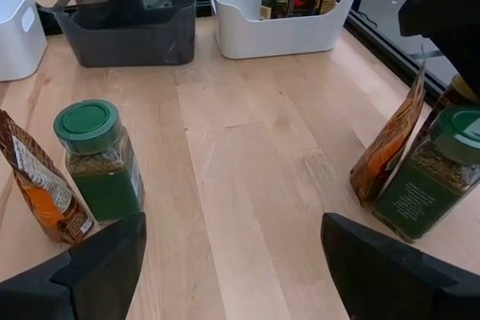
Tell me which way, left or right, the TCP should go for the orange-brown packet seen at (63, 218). left
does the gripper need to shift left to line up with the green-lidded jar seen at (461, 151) Nope.
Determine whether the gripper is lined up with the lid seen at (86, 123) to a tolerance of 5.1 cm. Nope.
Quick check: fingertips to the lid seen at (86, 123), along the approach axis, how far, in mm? 113
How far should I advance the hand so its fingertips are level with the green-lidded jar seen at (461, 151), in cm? 9.2
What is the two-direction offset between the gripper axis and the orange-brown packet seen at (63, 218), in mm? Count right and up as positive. [-121, -62]
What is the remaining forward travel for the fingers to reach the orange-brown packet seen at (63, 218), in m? 0.114
